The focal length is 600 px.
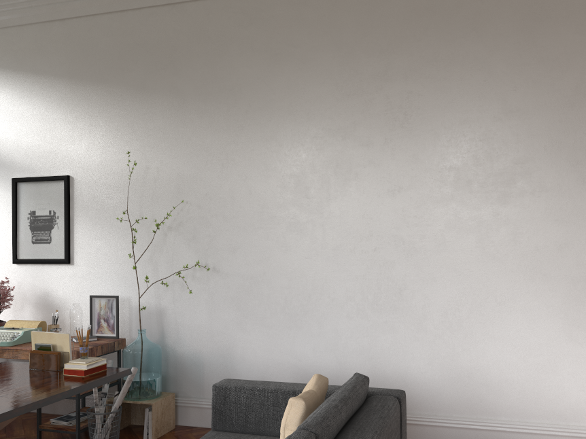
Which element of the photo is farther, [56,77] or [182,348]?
[56,77]

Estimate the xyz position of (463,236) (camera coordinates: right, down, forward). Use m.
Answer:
(1.28, 0.12, 4.48)

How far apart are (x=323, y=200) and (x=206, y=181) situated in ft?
3.48

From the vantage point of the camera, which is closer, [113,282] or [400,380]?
[400,380]

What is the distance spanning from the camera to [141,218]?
5383 millimetres

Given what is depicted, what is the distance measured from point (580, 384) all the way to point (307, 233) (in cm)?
230

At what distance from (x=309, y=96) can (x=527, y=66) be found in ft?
5.48

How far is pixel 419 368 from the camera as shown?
456cm

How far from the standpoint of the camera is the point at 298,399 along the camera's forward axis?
2.95 m

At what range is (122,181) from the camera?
215 inches

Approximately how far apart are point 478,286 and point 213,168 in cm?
237

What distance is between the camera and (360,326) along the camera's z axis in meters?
4.72

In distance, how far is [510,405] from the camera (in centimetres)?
433

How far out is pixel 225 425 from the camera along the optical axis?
12.7 ft

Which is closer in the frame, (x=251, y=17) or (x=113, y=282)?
(x=251, y=17)

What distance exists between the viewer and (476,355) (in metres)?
4.42

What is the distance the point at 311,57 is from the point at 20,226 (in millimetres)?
3174

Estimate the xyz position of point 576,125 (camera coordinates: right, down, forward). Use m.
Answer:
(2.02, -0.67, 4.26)

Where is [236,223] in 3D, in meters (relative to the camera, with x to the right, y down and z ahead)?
(-0.48, 0.04, 5.09)

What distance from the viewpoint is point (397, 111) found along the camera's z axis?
15.3 feet

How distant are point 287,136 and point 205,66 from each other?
3.22ft

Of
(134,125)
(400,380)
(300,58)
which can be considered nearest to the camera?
(400,380)

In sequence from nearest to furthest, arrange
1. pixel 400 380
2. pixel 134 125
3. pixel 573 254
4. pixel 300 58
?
pixel 573 254
pixel 400 380
pixel 300 58
pixel 134 125
